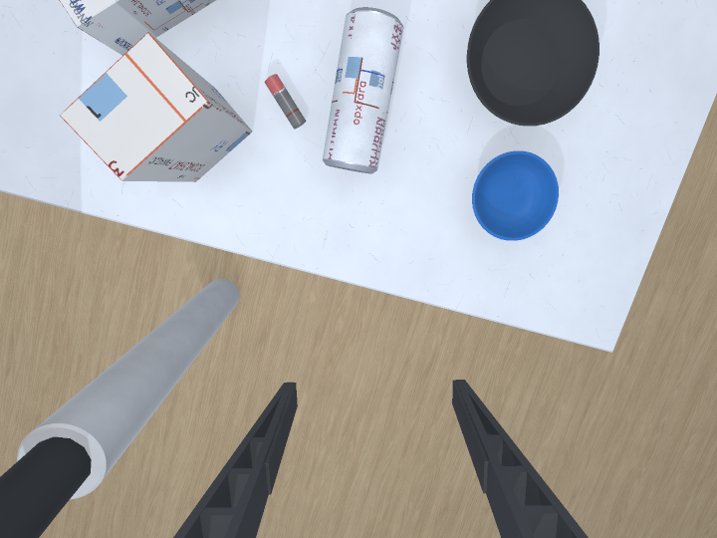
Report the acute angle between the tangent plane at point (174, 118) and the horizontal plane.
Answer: 0°.
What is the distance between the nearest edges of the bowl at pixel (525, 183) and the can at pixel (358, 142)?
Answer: 3.8 inches.
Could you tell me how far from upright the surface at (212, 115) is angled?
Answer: 0°.
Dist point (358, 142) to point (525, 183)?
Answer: 7.3 inches.
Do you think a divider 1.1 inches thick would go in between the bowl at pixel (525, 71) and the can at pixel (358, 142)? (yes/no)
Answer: Yes.
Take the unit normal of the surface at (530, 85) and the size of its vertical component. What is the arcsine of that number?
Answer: 90°.
